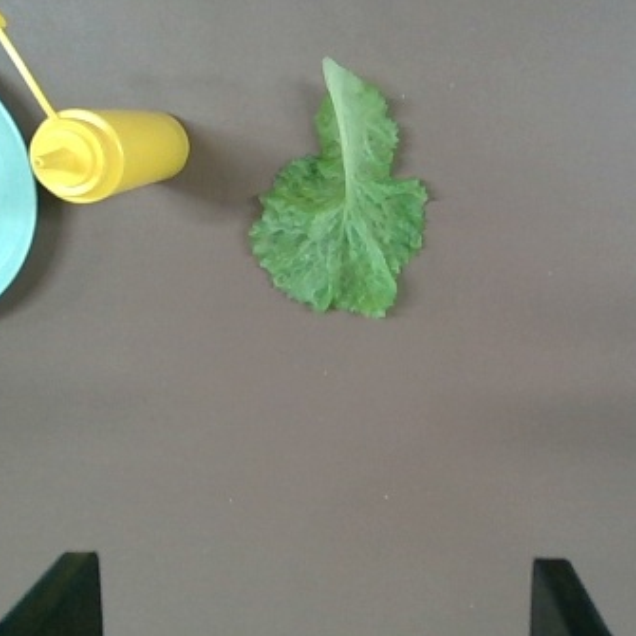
Pointing the fingers straight at the yellow squeeze bottle at [111, 152] calls for a shift of 11.9 cm to the left and 11.3 cm up.
Aligning the fingers with the lettuce leaf at [342, 219], as seen in the wrist camera, takes a vertical move of 8.0 cm up.
Along the gripper's pointing direction, the yellow squeeze bottle at [111, 152] lies ahead of the fingertips by 22.4 cm.
